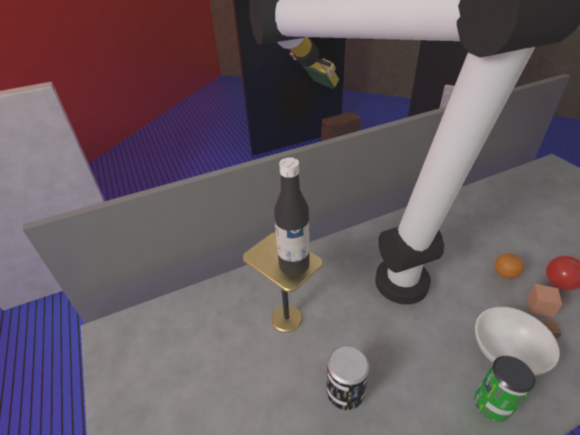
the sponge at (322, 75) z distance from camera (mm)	1069
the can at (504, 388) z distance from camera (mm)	636
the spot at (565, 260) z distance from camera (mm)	893
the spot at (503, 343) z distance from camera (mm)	817
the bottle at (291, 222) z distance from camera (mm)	635
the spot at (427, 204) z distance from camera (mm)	712
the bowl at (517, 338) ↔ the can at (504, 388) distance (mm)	229
